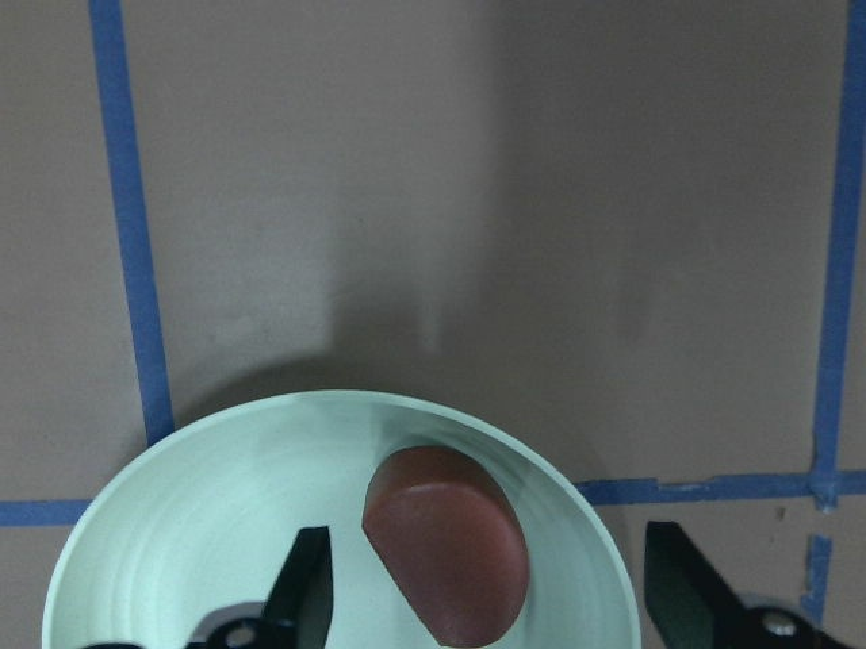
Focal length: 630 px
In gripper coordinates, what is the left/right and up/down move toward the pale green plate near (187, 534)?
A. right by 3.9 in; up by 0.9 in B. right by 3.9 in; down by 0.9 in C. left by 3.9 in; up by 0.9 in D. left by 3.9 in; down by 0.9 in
D
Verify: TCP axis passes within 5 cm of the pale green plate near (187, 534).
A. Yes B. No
B
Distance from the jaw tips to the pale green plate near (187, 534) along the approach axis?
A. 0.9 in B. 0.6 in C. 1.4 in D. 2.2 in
D
